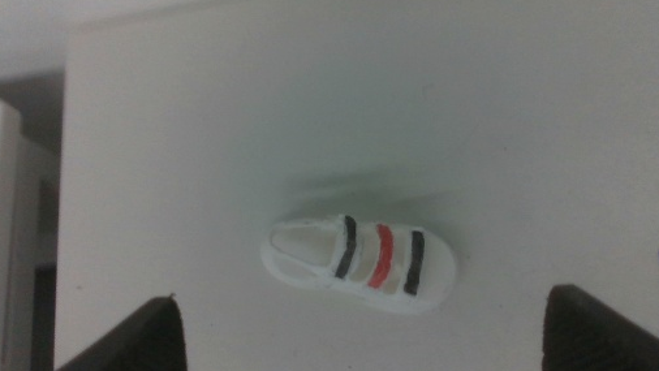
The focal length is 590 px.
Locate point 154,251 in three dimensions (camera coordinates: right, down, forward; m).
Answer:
(-0.126, 0.048, 0.430)

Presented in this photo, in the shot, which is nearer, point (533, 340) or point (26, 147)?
point (533, 340)

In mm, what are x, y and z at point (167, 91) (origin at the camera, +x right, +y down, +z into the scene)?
(-128, -74, 474)

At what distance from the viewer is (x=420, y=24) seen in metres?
0.454

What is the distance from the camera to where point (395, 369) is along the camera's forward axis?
37.5 centimetres

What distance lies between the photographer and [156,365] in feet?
0.342

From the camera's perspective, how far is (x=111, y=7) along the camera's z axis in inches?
18.98

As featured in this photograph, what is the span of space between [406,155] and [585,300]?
31.9 cm

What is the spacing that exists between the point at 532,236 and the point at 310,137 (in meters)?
0.172

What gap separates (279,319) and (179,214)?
11.0 cm

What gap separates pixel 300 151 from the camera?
0.437 meters

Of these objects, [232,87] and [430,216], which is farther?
[232,87]

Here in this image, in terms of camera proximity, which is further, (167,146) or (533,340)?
(167,146)

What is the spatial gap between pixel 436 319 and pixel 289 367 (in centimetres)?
10.1

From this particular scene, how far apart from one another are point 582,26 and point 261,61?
9.59 inches

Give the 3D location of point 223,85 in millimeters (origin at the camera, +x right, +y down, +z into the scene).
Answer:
(-83, -79, 467)

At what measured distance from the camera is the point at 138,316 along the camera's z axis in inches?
4.17

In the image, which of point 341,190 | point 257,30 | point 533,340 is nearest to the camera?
point 533,340

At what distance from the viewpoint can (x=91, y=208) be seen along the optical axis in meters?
0.451

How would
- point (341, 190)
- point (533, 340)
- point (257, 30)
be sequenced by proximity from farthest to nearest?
1. point (257, 30)
2. point (341, 190)
3. point (533, 340)

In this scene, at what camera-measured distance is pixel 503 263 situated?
38.3cm

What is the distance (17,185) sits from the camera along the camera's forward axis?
1.657 ft

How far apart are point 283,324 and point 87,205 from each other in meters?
0.179
